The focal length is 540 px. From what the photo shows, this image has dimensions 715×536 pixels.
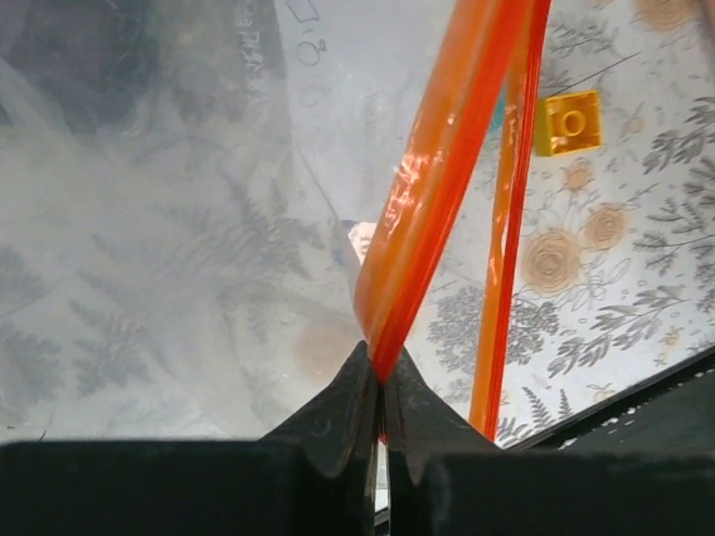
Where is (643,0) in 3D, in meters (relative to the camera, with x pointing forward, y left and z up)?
(0.308, -0.167, 0.156)

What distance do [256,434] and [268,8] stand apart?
0.234 m

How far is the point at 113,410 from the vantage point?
0.997 ft

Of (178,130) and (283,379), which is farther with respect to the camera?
(283,379)

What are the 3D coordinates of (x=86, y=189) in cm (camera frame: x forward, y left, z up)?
(28.0, 13.6, 3.9)

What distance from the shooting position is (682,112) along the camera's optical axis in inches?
12.81

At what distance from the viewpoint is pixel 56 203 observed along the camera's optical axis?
279 mm

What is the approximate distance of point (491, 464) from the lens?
32 millimetres

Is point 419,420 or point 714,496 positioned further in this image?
point 419,420

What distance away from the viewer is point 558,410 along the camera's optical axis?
351 millimetres

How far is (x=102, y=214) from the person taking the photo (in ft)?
0.931

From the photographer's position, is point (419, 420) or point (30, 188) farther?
point (30, 188)

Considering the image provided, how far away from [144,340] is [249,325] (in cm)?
5.7

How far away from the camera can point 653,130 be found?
12.76 inches

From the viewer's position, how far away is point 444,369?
33.2 cm

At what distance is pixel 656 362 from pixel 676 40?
20.7 centimetres

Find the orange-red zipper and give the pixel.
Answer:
(443,166)

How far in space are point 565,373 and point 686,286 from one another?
0.102 m
